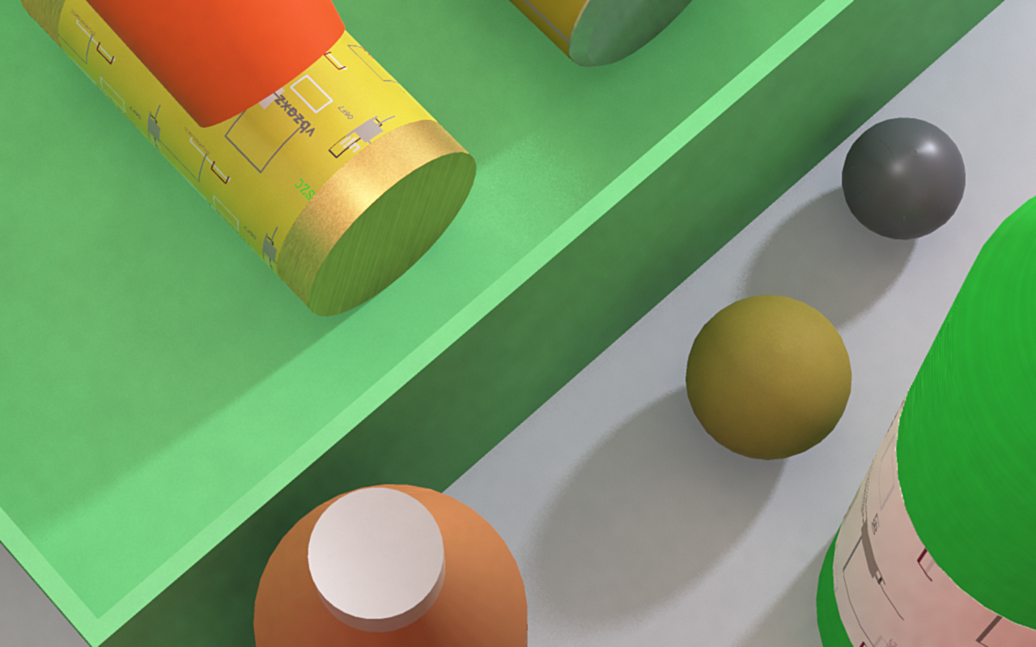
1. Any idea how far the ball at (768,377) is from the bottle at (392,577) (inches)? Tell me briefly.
About 8.1 inches apart.
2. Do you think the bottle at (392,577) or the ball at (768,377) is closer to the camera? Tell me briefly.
Closer: the bottle
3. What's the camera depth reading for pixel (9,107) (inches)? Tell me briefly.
Looks like 29.1 inches.
